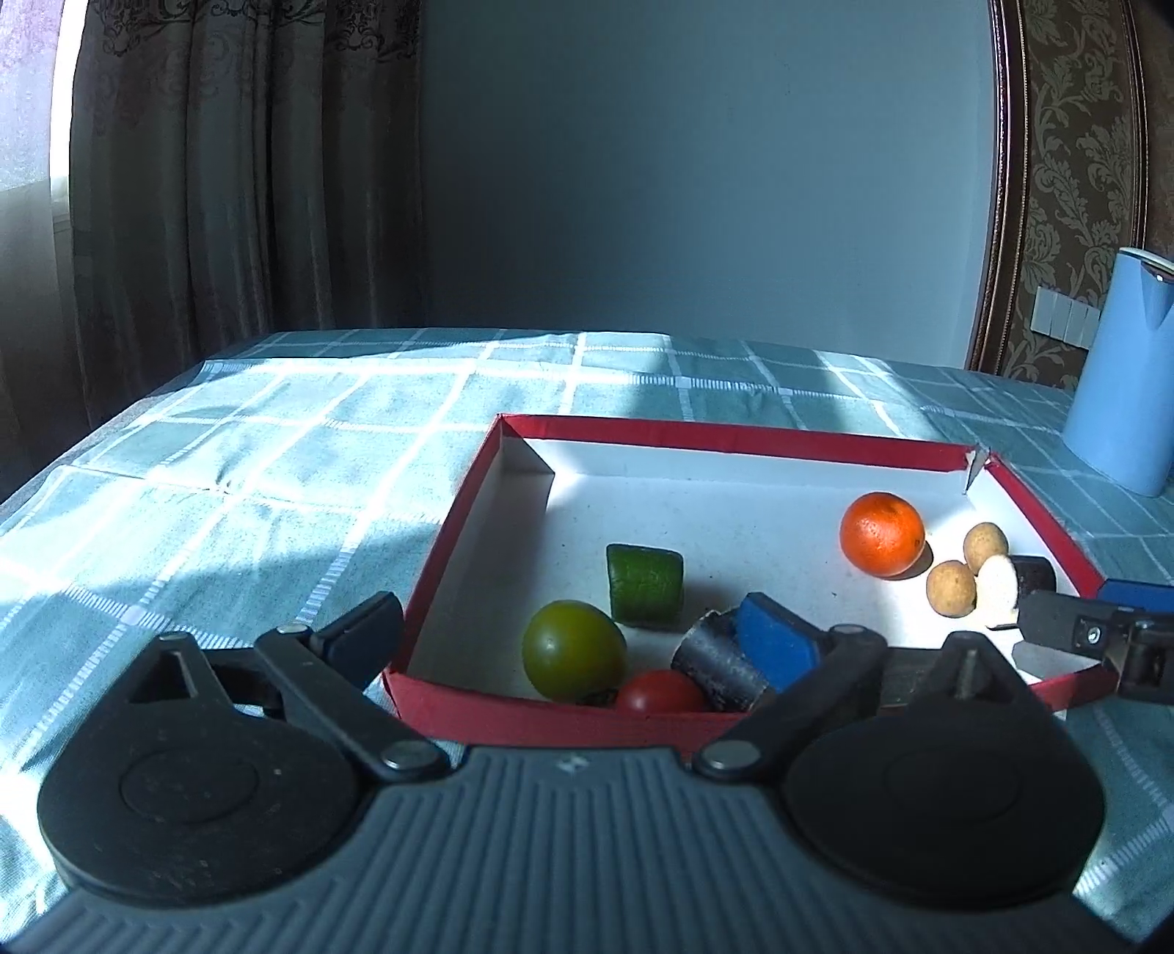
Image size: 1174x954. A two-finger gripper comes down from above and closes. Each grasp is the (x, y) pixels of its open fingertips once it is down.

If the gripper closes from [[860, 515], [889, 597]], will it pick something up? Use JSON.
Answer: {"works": true}

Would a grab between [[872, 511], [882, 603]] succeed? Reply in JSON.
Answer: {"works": true}

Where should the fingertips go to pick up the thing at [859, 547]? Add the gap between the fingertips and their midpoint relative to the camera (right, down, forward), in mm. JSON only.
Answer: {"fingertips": [[821, 564], [938, 561]], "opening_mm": 72, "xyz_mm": [151, 47, 232]}

